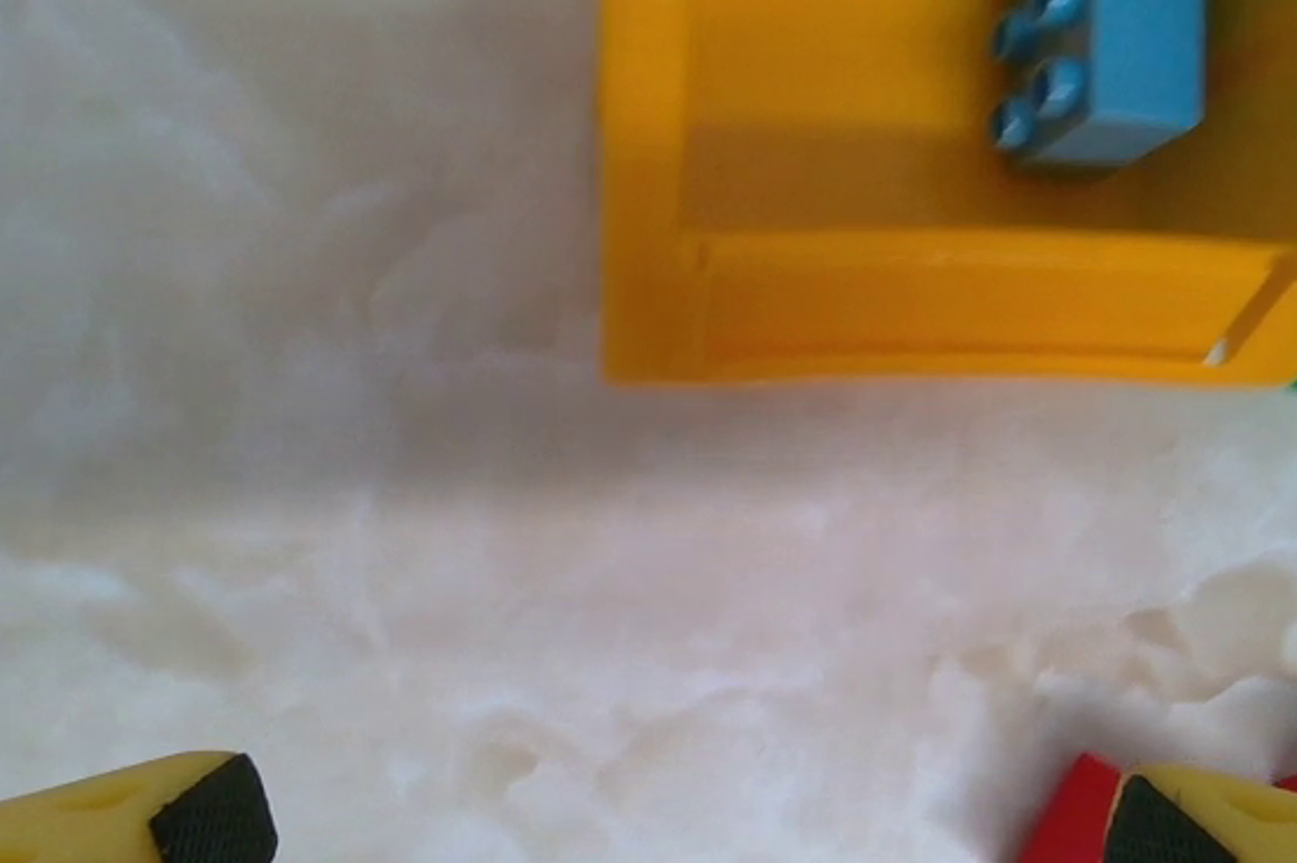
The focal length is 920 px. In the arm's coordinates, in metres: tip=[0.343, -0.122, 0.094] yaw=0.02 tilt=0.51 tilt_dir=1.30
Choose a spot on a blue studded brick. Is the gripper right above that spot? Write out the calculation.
Blue studded brick: pixel (1102, 19)
Going straight down, the gripper lands at: (615, 662)
Gap right in the image ≈ 0.076 m
Gap up in the image ≈ 0.111 m
Image right, in the arm's axes = (cos(yaw), sin(yaw)) = (cos(0.02), sin(0.02)) = (1.000, 0.020)
Image up, in the arm's axes = (-sin(yaw), cos(yaw)) = (-0.020, 1.000)
Move = gap right * image right + gap up * image up = 0.076 * (1.000, 0.020) + 0.111 * (-0.020, 1.000) = (0.074, 0.113) m
Goal = tip + move = (0.343, -0.122) + (0.074, 0.113) = (0.417, -0.009) m
Distance to move = sqrt(0.074^2 + 0.113^2) = 0.135 m
Lined up (within 0.02 m)? 0.135 >= 0.02, so no
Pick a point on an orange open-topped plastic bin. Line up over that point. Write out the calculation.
Orange open-topped plastic bin: pixel (647, 183)
Going straight down, the gripper lands at: (615, 662)
Gap right in the image ≈ -0.003 m
Gap up in the image ≈ 0.070 m
Image right, in the arm's axes = (cos(yaw), sin(yaw)) = (cos(0.02), sin(0.02)) = (1.000, 0.020)
Image up, in the arm's axes = (-sin(yaw), cos(yaw)) = (-0.020, 1.000)
Move = gap right * image right + gap up * image up = -0.003 * (1.000, 0.020) + 0.070 * (-0.020, 1.000) = (-0.004, 0.070) m
Goal = tip + move = (0.343, -0.122) + (-0.004, 0.070) = (0.339, -0.052) m
Distance to move = sqrt((-0.004)^2 + 0.070^2) = 0.070 m
Lined up before moving (within 0.02 m)? 0.070 >= 0.02, so no
